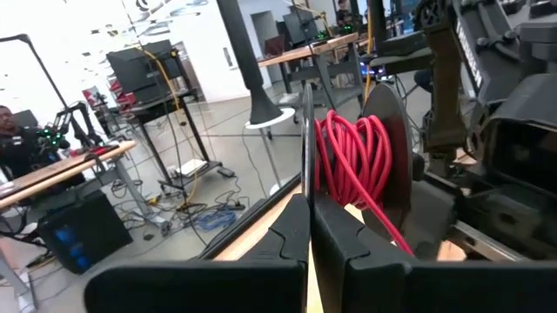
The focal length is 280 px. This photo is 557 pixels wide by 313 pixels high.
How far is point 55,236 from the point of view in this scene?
2.028m

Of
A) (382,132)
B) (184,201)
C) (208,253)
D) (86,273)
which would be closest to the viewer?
(382,132)

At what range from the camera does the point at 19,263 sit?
2515mm

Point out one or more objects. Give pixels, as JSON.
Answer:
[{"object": "thin red flexible cord", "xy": [352, 161]}]

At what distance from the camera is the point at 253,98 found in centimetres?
207.7

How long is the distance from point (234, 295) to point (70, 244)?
8.738 ft

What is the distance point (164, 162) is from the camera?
3136 mm

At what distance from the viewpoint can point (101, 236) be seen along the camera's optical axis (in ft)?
7.269

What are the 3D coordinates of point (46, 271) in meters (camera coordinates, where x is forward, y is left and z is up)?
(2.323, 1.950, -0.938)

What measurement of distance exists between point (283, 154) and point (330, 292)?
9.979ft

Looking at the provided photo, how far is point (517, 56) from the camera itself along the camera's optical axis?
282mm

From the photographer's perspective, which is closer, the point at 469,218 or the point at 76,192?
the point at 469,218

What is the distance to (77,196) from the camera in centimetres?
216.3

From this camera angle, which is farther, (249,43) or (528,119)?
(249,43)

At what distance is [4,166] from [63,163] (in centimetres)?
64.7

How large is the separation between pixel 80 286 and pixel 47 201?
0.701 metres

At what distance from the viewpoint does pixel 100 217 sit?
2.197m

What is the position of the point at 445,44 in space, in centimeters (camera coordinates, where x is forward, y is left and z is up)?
(41.5, -24.4, 17.0)
